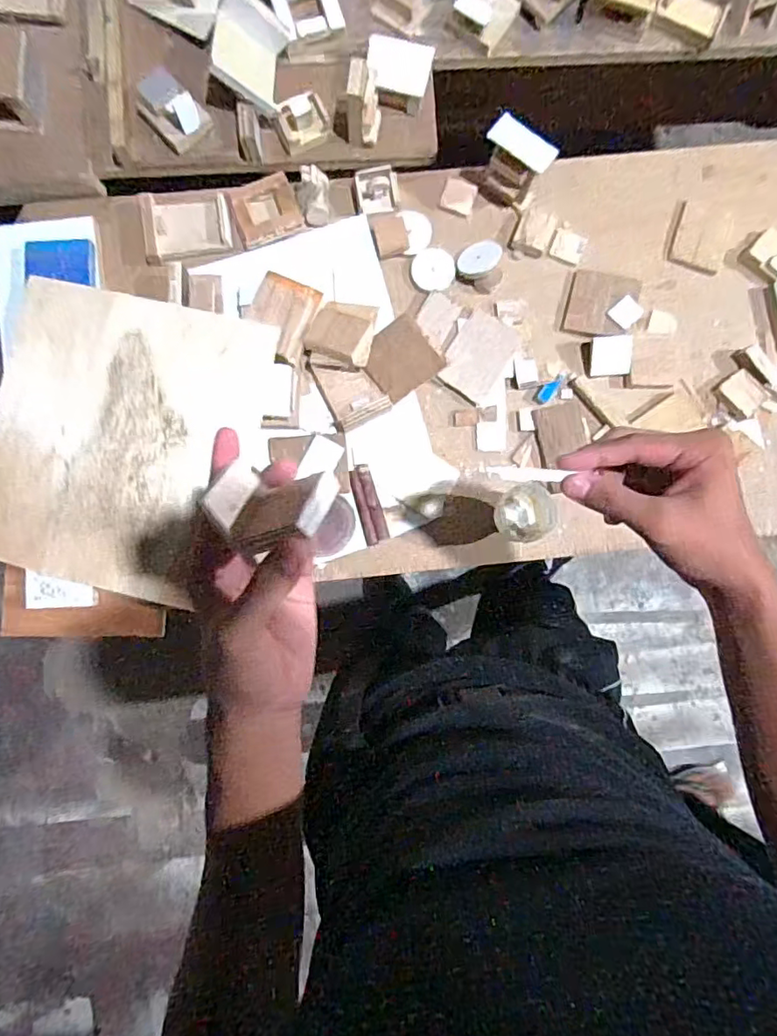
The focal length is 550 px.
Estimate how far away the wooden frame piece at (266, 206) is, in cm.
71.1
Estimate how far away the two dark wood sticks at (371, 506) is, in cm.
70.1
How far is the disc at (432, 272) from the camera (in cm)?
72.3
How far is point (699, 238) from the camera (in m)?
0.725
